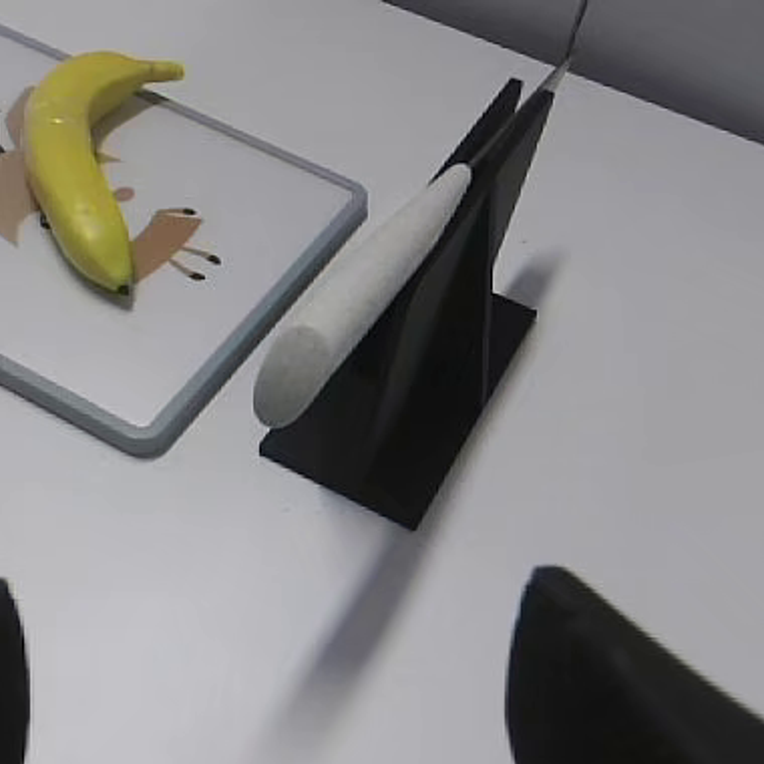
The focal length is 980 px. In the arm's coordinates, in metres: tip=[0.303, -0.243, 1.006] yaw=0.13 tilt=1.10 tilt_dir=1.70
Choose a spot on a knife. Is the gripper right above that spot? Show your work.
Knife: at (362, 294)
Going straight down, the gripper lands: below the picture
Offset right in the picture ~ 0.029 m
Offset up in the picture ~ 0.159 m
Picture right, in the arm's axes = (cos(yaw), sin(yaw)) = (cos(0.13), sin(0.13)) = (0.992, 0.130)
Picture up, in the arm's axes = (-sin(yaw), cos(yaw)) = (-0.130, 0.992)
Move = offset right * picture right + offset up * picture up = 0.029 * (0.992, 0.130) + 0.159 * (-0.130, 0.992) = (0.008, 0.161) m
Goal = tip + move = (0.303, -0.243) + (0.008, 0.161) = (0.311, -0.082) m
Length of the move = sqrt(0.008**2 + 0.161**2) = 0.161 m
Lined up (within 0.02 m)? 0.161 >= 0.02, so no
